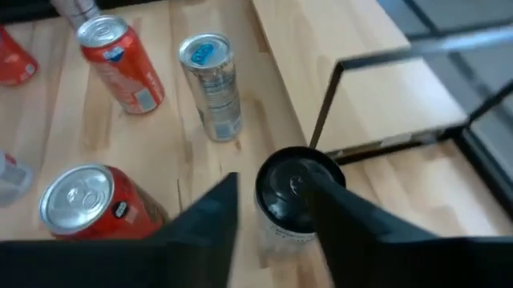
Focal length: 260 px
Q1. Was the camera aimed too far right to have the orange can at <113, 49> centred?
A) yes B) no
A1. A)

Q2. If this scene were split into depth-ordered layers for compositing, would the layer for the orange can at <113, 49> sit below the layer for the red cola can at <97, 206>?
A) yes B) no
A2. A)

